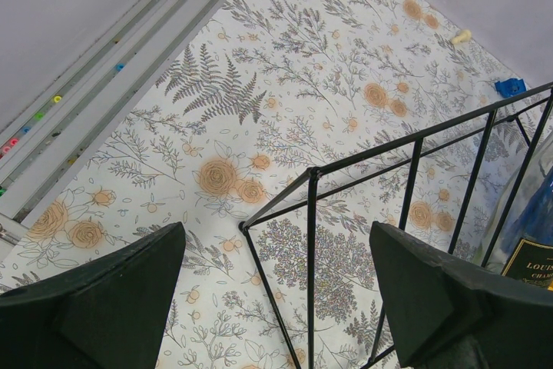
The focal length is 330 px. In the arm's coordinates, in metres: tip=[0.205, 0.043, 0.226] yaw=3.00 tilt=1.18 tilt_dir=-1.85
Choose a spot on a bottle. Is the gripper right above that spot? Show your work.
Bottle: at (551, 217)
Spot straight below the gripper: (213, 260)
Offset right in the image ≈ 0.318 m
Offset up in the image ≈ 0.042 m
Image right, in the arm's axes = (cos(yaw), sin(yaw)) = (cos(3.00), sin(3.00)) = (-0.990, 0.141)
Image up, in the arm's axes = (-sin(yaw), cos(yaw)) = (-0.141, -0.990)
Move = offset right × image right + offset up × image up = 0.318 × (-0.990, 0.141) + 0.042 × (-0.141, -0.990) = (-0.321, 0.003) m
New position = tip + move = (0.205, 0.043) + (-0.321, 0.003) = (-0.116, 0.046) m
Distance to move = √((-0.321)² + 0.003²) = 0.321 m
Lined up (within 0.02 m)? 0.321 ≥ 0.02, so no
